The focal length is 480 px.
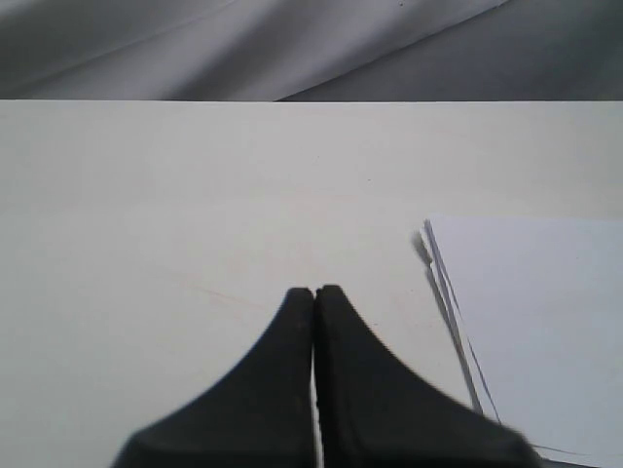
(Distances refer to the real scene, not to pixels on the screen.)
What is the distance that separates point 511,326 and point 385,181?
20.9 centimetres

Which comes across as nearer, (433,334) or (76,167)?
(433,334)

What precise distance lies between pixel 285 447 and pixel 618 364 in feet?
1.14

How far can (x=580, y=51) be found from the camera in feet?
3.23

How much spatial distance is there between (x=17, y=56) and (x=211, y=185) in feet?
1.77

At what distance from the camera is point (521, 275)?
1.261ft

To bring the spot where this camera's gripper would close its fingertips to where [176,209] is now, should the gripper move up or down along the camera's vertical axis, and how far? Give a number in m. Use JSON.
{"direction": "up", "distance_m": 0.035}

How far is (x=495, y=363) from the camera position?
32.1cm

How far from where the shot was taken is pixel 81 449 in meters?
0.28

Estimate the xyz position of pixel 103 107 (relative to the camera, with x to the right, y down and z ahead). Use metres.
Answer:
(-0.275, -0.139, 0.643)

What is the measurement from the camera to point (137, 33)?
0.81 meters

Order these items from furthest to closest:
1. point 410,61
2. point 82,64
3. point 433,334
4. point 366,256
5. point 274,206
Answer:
1. point 410,61
2. point 82,64
3. point 274,206
4. point 366,256
5. point 433,334

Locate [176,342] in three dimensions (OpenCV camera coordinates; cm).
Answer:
(-9.3, 9.0, 33.4)

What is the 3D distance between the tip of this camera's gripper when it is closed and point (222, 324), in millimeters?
243

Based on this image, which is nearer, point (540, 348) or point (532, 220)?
point (540, 348)

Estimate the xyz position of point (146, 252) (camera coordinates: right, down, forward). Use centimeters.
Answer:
(-13.9, 3.4, 40.9)

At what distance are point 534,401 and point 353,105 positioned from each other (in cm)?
46.1

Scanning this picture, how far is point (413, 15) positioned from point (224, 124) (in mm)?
500

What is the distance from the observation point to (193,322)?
0.35 meters

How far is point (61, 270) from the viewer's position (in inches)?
15.29

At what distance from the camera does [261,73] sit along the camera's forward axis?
0.90 metres

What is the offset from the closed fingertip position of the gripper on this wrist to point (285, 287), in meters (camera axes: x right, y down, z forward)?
(-0.021, 0.027, 0.260)

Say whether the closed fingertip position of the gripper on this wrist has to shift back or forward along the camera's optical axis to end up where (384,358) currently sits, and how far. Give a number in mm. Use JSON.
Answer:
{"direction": "back", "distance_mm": 37}

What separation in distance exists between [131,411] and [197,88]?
699mm

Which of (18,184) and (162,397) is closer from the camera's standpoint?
(162,397)

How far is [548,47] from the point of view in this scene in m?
0.98

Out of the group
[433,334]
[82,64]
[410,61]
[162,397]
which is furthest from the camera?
[410,61]
